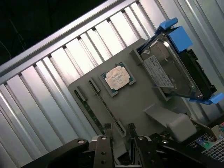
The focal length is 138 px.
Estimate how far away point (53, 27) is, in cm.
106.2
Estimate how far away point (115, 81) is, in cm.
29.7
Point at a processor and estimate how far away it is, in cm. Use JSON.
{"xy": [117, 77], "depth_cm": 29.7}
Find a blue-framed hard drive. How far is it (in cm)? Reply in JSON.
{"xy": [171, 66], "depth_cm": 18.8}
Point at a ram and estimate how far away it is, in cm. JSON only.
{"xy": [106, 106], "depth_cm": 30.8}
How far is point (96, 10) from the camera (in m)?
0.312
